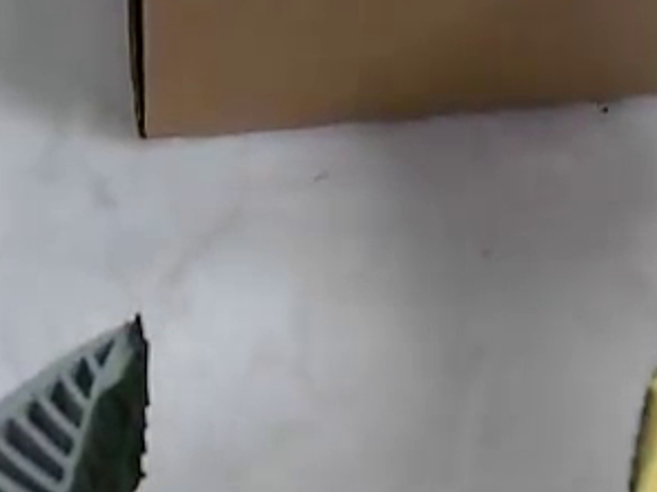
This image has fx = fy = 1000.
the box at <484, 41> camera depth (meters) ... 0.196
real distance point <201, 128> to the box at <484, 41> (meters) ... 0.058
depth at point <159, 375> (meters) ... 0.182
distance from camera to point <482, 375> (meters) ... 0.193
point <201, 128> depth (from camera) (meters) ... 0.201
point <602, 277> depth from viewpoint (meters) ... 0.206
